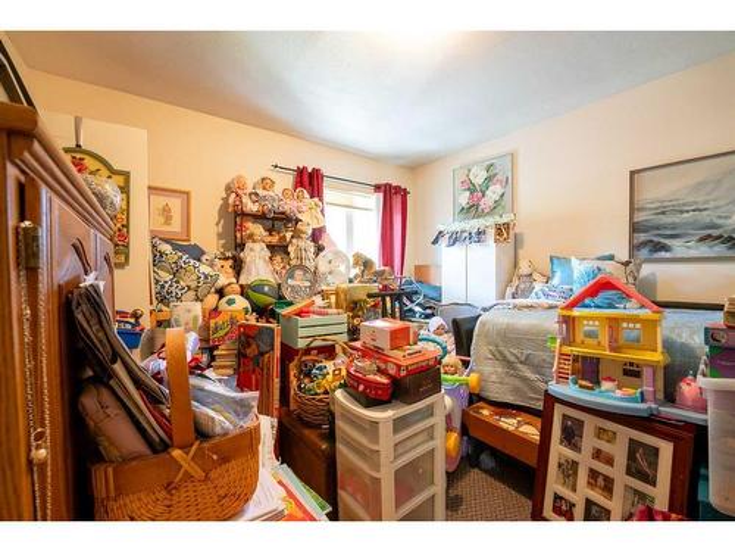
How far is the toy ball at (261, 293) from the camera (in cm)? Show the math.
Edges: (244, 294), (279, 294)
Real size ≈ 24.0 cm
Size in pixels = 279 - 244 = 35 px
Focal length ≈ 310 px
Depth = focal length * real size / size in pixels = 310 * 24.0 / 35 = 212.6 cm
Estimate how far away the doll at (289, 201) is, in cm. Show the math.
Edges: (288, 187), (294, 218)
Real size ≈ 26.6 cm
Size in pixels = sqrt((294 - 288)^2 + (218 - 187)^2) = 32 px
Depth = focal length * real size / size in pixels = 310 * 26.6 / 32 = 257.7 cm
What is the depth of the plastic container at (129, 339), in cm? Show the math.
Edges: (116, 331), (143, 331)
Real size ≈ 11.8 cm
Size in pixels = 143 - 116 = 27 px
Depth = focal length * real size / size in pixels = 310 * 11.8 / 27 = 135.5 cm
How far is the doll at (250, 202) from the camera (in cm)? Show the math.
Edges: (251, 190), (251, 213)
Real size ≈ 18.6 cm
Size in pixels = 213 - 190 = 23 px
Depth = focal length * real size / size in pixels = 310 * 18.6 / 23 = 250.7 cm
